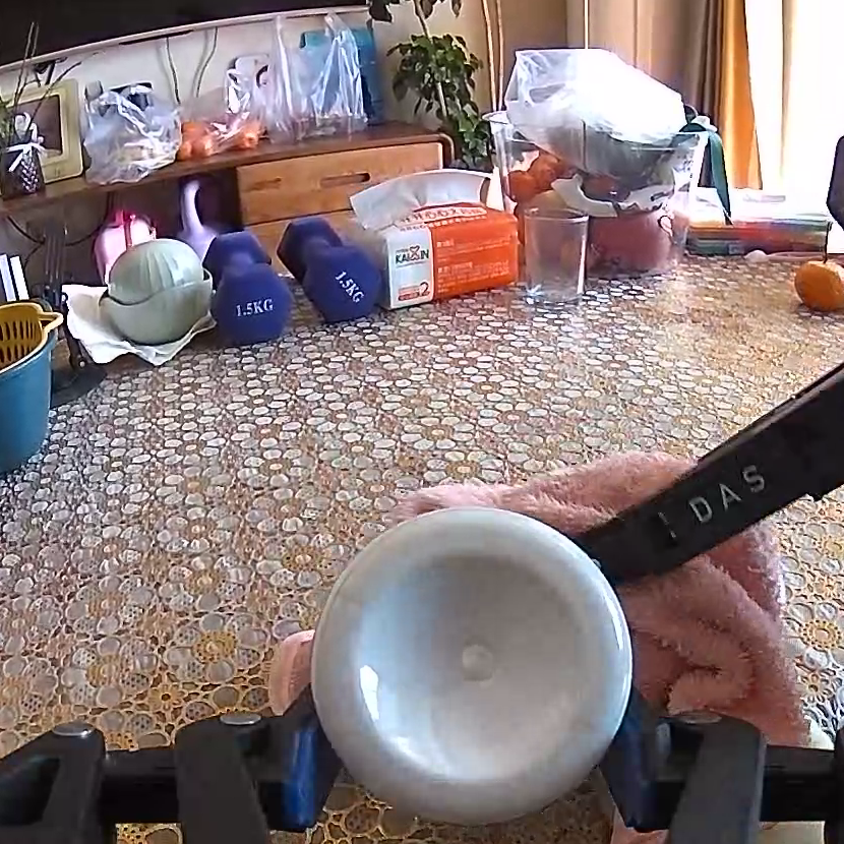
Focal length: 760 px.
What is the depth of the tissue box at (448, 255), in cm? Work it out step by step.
Real size ≈ 7.9 cm
Edge pixels: (438, 205), (456, 295)
Size in pixels = sqrt((456 - 438)^2 + (295 - 205)^2) = 92 px
Depth = focal length * real size / size in pixels = 760 * 7.9 / 92 = 65.3 cm
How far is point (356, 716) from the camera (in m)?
0.107
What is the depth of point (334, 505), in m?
0.384
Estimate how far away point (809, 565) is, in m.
0.333
